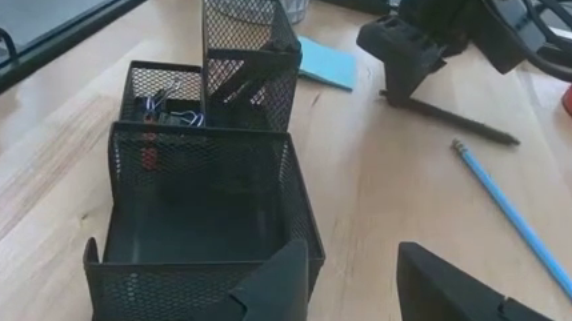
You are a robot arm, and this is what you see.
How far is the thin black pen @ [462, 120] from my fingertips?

36.3 cm

